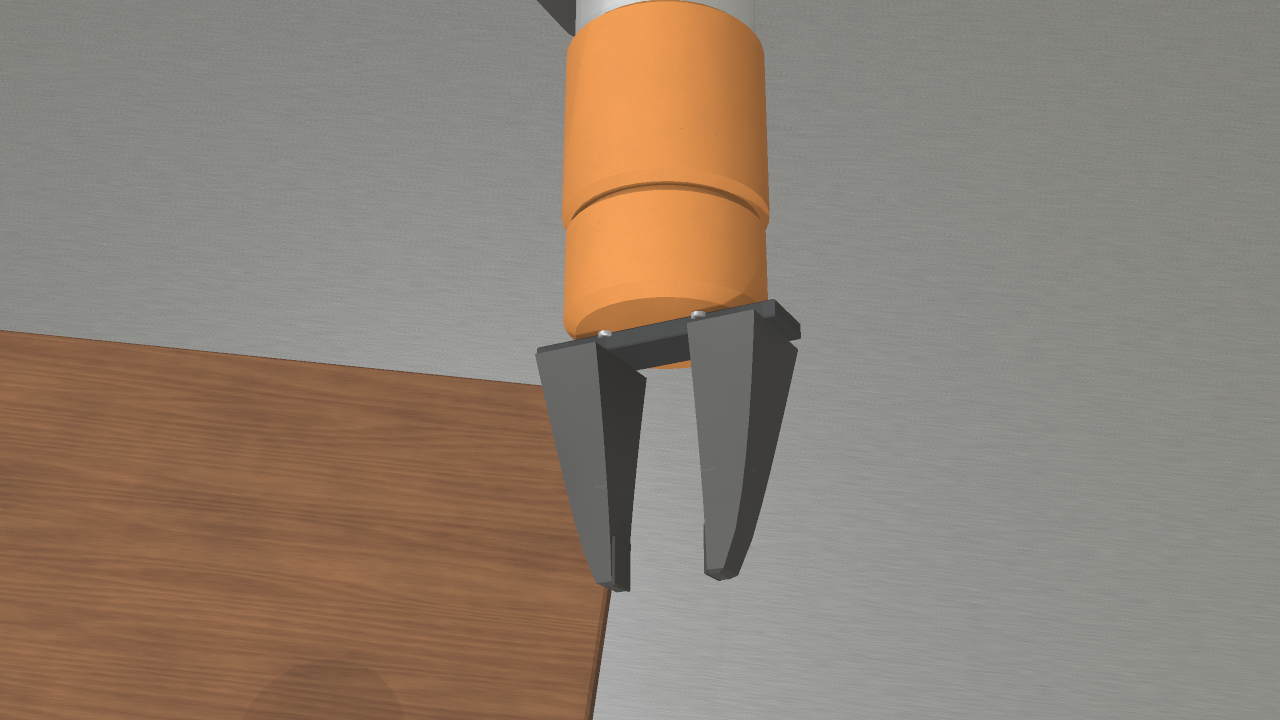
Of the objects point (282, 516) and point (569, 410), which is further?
point (282, 516)

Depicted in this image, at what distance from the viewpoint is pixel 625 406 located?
475mm

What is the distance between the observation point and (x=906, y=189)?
1.723m

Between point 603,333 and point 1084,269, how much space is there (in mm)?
1301

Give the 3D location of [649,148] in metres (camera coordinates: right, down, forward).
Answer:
(0.003, -0.068, 0.460)

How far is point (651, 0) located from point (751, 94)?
0.152 ft

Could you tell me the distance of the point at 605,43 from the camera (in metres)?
0.483

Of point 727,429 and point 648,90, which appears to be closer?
point 727,429

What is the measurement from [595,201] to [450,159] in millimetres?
1318

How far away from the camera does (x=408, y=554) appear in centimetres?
79.2

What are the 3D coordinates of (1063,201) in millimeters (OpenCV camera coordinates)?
(505, -189, 1710)

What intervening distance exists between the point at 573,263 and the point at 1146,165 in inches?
56.53

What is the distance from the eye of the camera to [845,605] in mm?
1438

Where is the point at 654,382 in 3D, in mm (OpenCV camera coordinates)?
(16, 25, 1581)

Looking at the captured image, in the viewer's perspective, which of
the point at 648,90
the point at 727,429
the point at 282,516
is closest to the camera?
the point at 727,429

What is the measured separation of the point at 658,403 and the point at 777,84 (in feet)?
1.617

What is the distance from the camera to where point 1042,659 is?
1405 millimetres

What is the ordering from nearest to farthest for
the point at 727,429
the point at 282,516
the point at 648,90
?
the point at 727,429, the point at 648,90, the point at 282,516

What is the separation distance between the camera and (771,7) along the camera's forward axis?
188.9 cm

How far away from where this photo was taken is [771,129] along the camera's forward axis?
1.776 meters

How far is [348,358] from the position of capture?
160.3cm

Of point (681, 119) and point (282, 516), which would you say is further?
point (282, 516)

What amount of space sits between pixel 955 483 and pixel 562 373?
3.638 feet
